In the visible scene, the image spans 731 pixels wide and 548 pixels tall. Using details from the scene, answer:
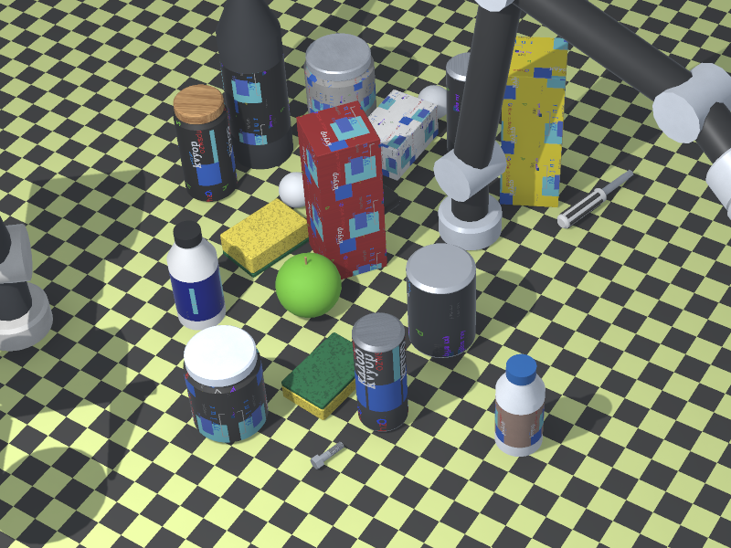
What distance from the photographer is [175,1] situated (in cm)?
215.2

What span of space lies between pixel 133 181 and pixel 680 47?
2.420 ft

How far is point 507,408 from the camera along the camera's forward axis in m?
1.52

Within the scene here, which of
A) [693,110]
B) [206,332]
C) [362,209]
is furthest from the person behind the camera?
[362,209]

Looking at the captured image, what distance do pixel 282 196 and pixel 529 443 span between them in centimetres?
45.9

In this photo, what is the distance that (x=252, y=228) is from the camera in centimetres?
177.9

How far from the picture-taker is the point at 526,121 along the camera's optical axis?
5.701 feet

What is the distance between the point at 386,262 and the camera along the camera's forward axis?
1.77 metres

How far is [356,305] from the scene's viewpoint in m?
1.73

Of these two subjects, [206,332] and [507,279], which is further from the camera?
[507,279]

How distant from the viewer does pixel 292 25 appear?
2101mm

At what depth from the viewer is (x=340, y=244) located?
1720mm

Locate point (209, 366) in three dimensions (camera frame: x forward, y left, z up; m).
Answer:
(1.540, 0.156, -0.093)

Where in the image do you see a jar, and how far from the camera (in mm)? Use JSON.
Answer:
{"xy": [225, 384], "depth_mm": 1536}

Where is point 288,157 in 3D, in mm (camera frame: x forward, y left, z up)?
(1909, 96, 145)

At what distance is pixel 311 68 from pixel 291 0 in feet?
1.01

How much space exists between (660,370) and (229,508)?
48.2 cm

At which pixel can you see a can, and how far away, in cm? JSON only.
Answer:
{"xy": [441, 300], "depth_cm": 160.0}

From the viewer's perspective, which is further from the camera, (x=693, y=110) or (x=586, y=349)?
(x=586, y=349)
